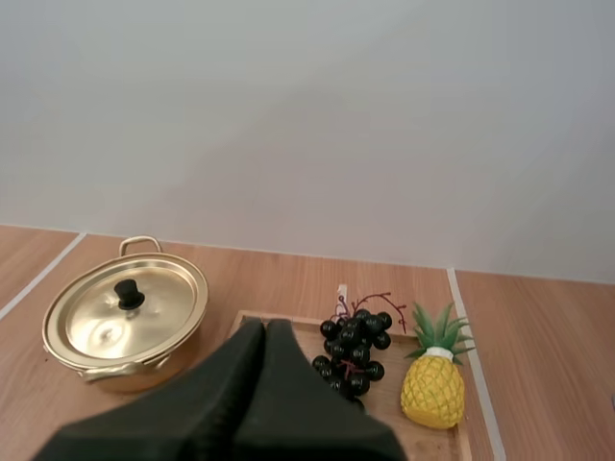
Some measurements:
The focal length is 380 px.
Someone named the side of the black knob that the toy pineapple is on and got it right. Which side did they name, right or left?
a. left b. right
b
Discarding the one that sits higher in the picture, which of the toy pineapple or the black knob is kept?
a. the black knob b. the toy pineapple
b
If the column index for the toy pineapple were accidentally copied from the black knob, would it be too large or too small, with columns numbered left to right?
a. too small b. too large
a
